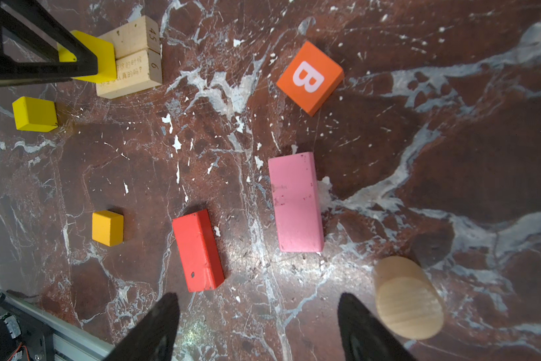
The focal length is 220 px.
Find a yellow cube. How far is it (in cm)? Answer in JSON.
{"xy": [35, 111], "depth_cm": 26.2}
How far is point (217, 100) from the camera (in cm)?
18.2
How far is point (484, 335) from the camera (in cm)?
12.2
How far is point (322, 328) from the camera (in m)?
0.159
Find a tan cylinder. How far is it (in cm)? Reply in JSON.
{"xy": [411, 307], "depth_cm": 10.9}
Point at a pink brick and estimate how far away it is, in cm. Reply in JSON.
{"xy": [293, 172], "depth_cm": 14.4}
